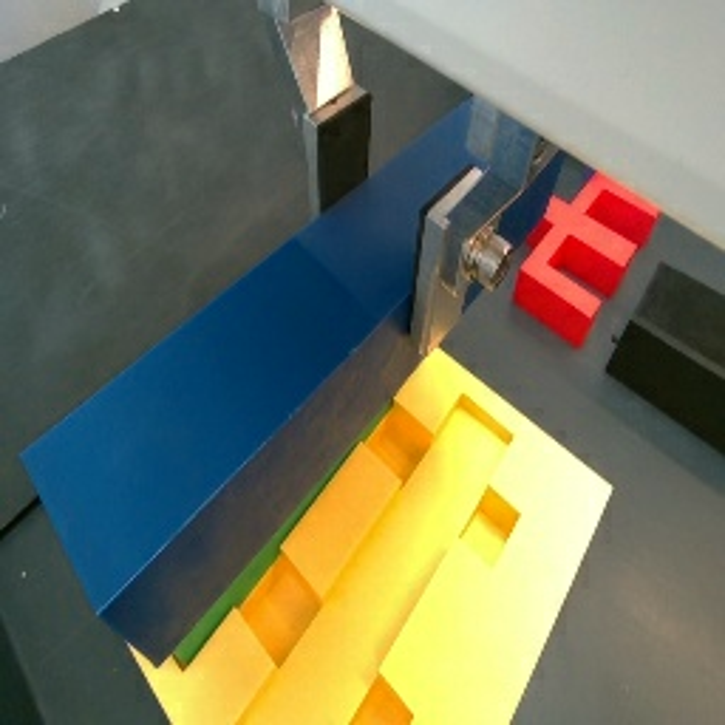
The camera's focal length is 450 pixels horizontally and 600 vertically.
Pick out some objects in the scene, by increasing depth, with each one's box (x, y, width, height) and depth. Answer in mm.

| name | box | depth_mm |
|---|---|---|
| green plastic piece | [173, 408, 215, 260] | 241 |
| black rectangular block | [606, 263, 119, 190] | 320 |
| red plastic block | [515, 176, 142, 170] | 408 |

